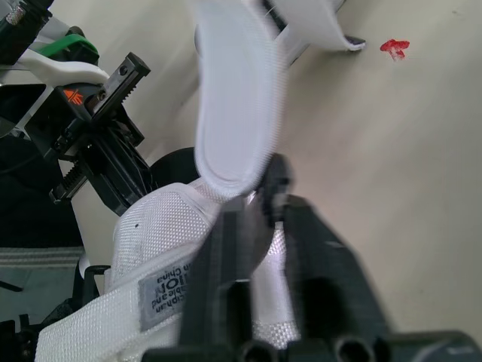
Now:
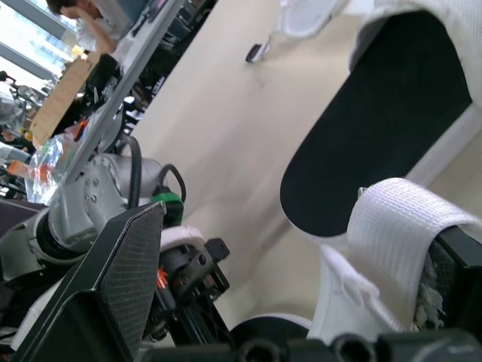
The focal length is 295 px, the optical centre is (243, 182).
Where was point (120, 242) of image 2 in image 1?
on the gripper
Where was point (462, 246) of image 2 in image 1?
on the gripper
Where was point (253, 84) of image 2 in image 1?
out of view
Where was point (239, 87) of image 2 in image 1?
out of view
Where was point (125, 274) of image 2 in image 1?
on the gripper
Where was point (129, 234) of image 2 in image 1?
on the gripper
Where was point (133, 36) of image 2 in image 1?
out of view
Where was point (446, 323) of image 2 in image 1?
on the gripper
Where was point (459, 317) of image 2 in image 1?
on the gripper
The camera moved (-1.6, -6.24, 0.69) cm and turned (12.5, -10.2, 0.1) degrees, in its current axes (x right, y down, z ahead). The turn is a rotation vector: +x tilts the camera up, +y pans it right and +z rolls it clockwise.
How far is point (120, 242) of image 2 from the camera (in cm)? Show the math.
Same point in image 1: it moves with the camera, so can't triangulate
Estimated depth: about 7.0 cm
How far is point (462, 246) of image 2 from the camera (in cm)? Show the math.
Same point in image 1: it moves with the camera, so can't triangulate
Estimated depth: about 6.4 cm
